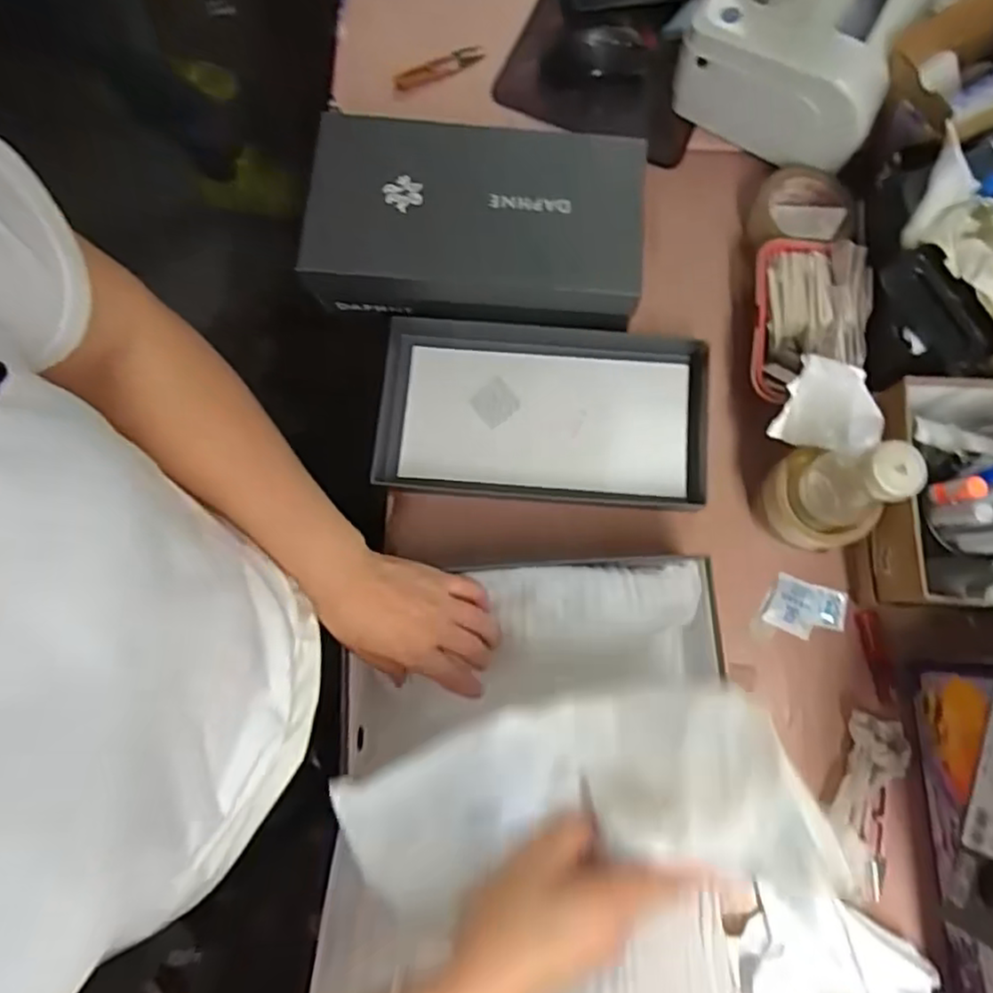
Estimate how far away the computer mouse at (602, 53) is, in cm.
72.8
